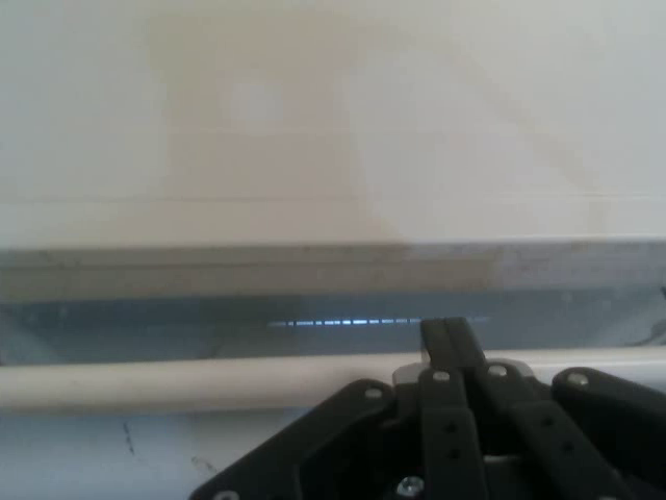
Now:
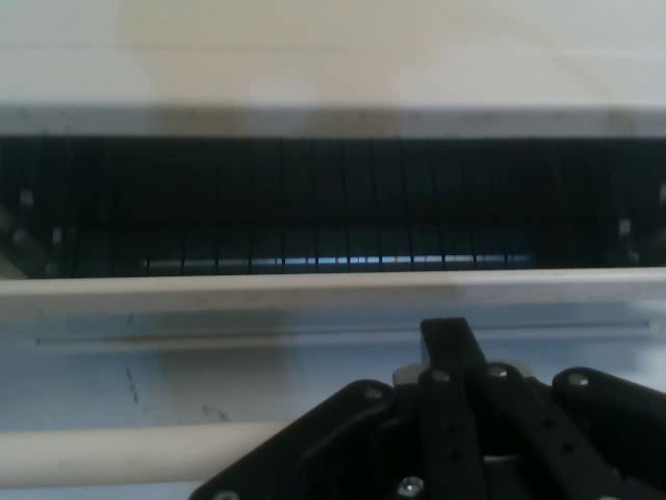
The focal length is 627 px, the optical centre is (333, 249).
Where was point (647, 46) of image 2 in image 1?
[531, 193]
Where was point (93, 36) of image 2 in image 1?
[99, 193]
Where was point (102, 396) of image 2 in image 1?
[102, 448]
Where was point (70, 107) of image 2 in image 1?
[81, 251]
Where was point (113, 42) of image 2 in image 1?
[115, 197]
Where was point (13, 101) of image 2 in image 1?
[37, 248]
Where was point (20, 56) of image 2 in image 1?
[42, 211]
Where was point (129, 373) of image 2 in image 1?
[126, 427]
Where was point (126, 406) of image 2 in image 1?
[123, 458]
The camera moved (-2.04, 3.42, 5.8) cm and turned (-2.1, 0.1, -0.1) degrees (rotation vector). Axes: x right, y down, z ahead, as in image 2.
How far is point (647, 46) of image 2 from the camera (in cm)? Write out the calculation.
Match in image 1: (531, 193)
Lens distortion: small
With the camera's turn undone = (531, 193) rotated by (2.1, -0.1, 0.1) degrees = (531, 170)
Shift in y = 170 − 46 = 124 px
Pixels from centre = 170 − 249 = -79 px
Depth = (focal length × move down − pixels from centre × move ahead) / shift = (627 × 3.42 − (-79) × 5.8) / 124 = (2144.34 − (-458.2)) / 124 = 2602.54 / 124 = 21.0 cm
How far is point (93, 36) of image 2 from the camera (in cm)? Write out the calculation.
Match in image 1: (99, 193)
Lens distortion: small
With the camera's turn undone = (99, 193) rotated by (2.1, -0.1, 0.1) degrees = (97, 169)
Shift in y = 169 − 36 = 133 px
Pixels from centre = 169 − 249 = -80 px
Depth = (focal length × move down − pixels from centre × move ahead) / shift = (627 × 3.42 − (-80) × 5.8) / 133 = (2144.34 − (-464)) / 133 = 2608.34 / 133 = 19.6 cm
